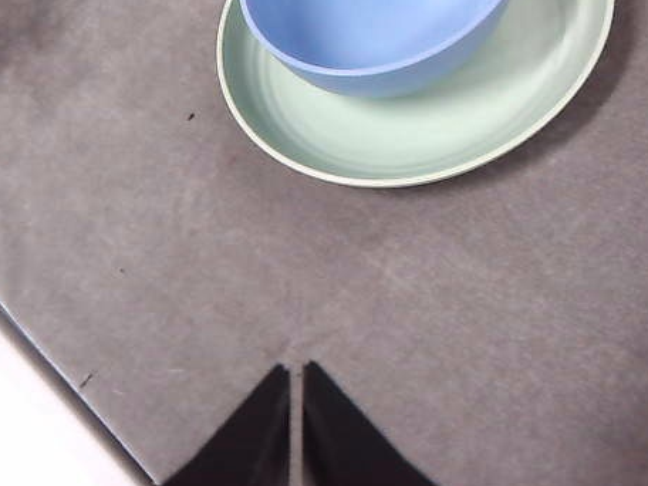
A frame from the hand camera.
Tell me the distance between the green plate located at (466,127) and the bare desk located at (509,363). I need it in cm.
The vector from the green plate located at (466,127) to the bare desk located at (509,363) has a length of 11.5 cm.
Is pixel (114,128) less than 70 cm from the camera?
Yes.
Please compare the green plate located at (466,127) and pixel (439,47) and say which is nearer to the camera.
Between the green plate located at (466,127) and pixel (439,47), the one more in the foreground is pixel (439,47).
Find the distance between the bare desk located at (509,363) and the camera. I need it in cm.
The z-distance from the camera to the bare desk located at (509,363) is 28.0 cm.
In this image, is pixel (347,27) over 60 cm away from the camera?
No.
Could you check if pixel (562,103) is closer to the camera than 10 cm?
No.
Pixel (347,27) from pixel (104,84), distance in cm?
distance from pixel (347,27) to pixel (104,84) is roughly 16.0 cm
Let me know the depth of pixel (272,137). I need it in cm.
Seen from the camera, pixel (272,137) lies at a depth of 33.6 cm.
